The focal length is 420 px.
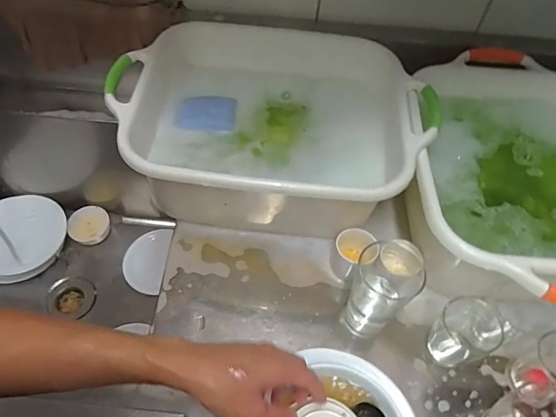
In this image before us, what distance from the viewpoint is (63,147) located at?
1.014 meters

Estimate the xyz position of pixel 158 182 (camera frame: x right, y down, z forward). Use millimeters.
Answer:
(-170, -36, 584)

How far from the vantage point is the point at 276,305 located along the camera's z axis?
0.654 m

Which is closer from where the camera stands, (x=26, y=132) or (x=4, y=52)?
(x=4, y=52)

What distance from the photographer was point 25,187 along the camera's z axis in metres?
1.079

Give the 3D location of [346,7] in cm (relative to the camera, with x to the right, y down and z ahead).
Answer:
(11.9, -35.2, 75.0)

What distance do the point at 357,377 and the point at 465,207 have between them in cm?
30.0

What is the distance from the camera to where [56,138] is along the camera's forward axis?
990mm

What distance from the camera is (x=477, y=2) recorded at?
0.754m

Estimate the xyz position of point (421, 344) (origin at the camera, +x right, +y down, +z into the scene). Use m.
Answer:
(0.234, 0.223, 0.691)

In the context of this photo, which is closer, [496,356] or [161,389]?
[161,389]

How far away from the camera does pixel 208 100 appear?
2.440 feet

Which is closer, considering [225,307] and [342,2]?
[225,307]

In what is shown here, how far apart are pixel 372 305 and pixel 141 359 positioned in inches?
13.87

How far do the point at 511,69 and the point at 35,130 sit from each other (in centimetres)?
101.2

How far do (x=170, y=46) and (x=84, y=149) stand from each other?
0.445 meters

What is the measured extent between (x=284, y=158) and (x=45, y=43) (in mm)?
550

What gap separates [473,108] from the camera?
2.492 feet

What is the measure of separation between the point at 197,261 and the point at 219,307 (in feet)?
0.299

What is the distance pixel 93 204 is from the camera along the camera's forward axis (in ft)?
3.645

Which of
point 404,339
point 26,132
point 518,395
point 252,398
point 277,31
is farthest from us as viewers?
point 26,132

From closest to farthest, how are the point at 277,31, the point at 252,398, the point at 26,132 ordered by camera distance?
the point at 252,398 < the point at 277,31 < the point at 26,132

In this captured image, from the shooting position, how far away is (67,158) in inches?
40.89
